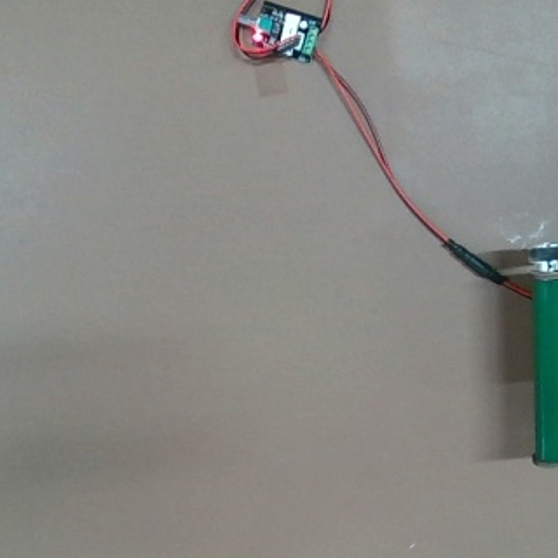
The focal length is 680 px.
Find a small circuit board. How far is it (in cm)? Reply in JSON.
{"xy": [285, 25], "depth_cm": 53.4}
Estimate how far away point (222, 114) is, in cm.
55.8
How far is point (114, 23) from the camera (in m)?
0.55
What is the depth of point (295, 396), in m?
0.61
